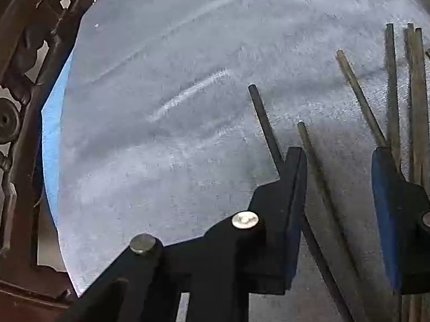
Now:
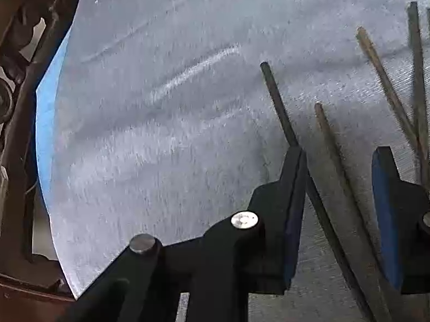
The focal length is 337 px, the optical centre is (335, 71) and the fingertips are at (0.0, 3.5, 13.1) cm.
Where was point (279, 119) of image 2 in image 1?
[265, 138]
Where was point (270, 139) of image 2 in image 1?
[258, 156]
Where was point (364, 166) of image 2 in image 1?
[343, 178]
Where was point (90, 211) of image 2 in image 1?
[96, 223]
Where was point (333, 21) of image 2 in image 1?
[316, 44]
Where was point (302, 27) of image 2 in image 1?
[288, 50]
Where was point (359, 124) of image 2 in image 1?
[338, 140]
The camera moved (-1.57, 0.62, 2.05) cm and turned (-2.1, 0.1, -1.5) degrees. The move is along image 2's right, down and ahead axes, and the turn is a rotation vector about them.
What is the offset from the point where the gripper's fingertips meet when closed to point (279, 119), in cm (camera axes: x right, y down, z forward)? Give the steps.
Same point in image 1: (265, 138)
Lens distortion: small
Corrected for the turn = (265, 138) rotated by (2.1, -0.1, 1.5) degrees = (263, 123)
Disparity in x = 263 - 279 = -16 px
Pixels from centre = 263 - 335 = -72 px
Depth = (focal length * move right - pixels from centre * move ahead) / disparity = (337 * (-1.57) - (-72) * 2.05) / (-16) = (-529.09 - (-147.6)) / (-16) = -381.49 / (-16) = 23.8 cm
Right of the camera ≈ -4.1 cm
Down from the camera ≈ 3.5 cm
Offset = (right, down, depth) - fingertips = (-4.1, 3.5, 23.8) - (0.0, 3.5, 13.1) = (-4.1, 0.0, 10.7) cm
Between the fingers? no
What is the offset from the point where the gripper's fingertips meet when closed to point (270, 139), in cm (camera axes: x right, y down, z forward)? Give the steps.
Same point in image 1: (258, 156)
Lens distortion: too large to triangulate
Depth by eye ≈ 22.9 cm
Right of the camera ≈ -4.6 cm
Down from the camera ≈ 4.7 cm
Offset = (right, down, depth) - fingertips = (-4.6, 4.7, 22.9) - (0.0, 3.5, 13.1) = (-4.6, 1.2, 9.8) cm
Between the fingers? no
